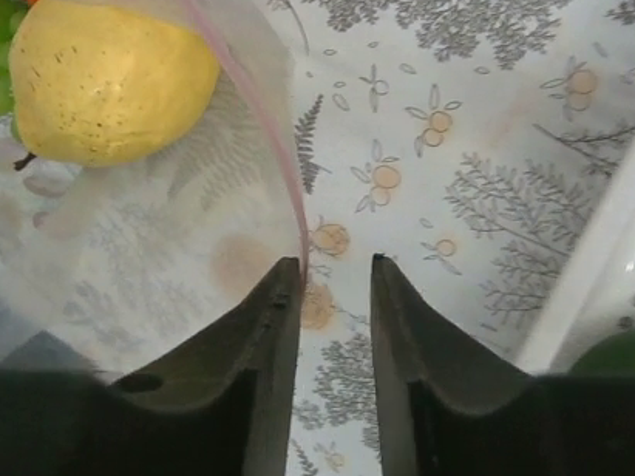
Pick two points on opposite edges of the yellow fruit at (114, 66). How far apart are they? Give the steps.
Real size ≈ 7.4 cm
Edge pixels: (16, 96), (203, 41)
Size in pixels = √((203 - 16)² + (96 - 41)²) = 195 px
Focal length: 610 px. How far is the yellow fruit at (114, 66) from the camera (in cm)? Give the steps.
Depth = focal length × real size / size in pixels = 610 × 7.4 / 195 = 23.1 cm
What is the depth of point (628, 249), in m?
0.246
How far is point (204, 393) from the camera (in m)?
0.069
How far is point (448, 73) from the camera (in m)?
0.265
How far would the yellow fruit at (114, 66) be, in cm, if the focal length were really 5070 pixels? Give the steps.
Depth = focal length × real size / size in pixels = 5070 × 7.4 / 195 = 192.4 cm
